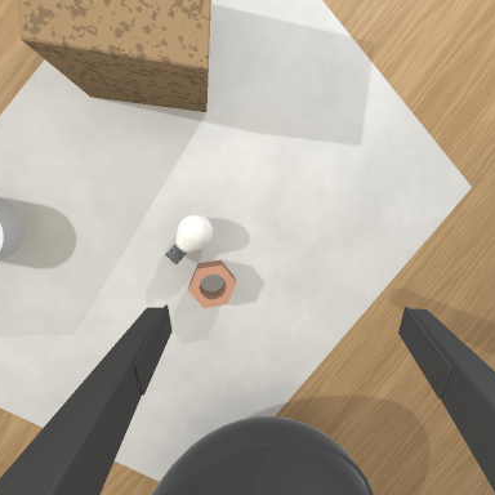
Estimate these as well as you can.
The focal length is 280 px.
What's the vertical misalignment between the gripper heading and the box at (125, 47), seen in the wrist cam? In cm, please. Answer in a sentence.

The end-effector-frame vertical offset from the gripper line to the box comes out to 10.1 cm up.

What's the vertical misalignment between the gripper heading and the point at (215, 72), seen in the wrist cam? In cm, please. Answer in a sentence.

The end-effector-frame vertical offset from the gripper line to the point at (215, 72) comes out to 10.2 cm up.

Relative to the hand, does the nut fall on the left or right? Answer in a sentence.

To bring the tool in line with the nut, nudge it left.

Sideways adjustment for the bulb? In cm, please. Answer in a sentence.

For the fingers to line up with the bulb, the hand should shift 6.0 cm left.

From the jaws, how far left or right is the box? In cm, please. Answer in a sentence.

The left-right offset of the box with respect to the end effector is 7.0 cm left.

